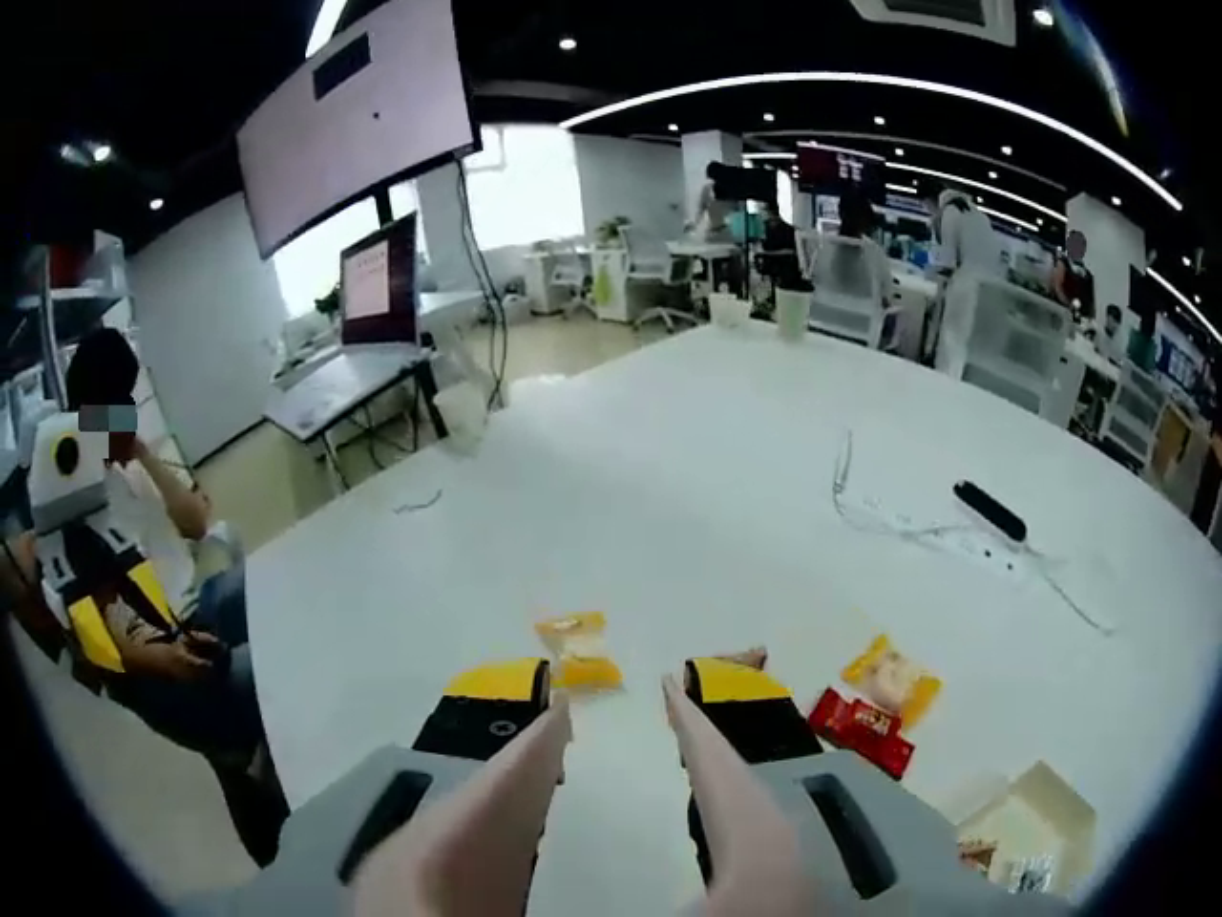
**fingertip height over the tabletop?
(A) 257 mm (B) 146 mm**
B

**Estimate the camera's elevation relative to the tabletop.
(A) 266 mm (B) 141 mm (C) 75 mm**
A

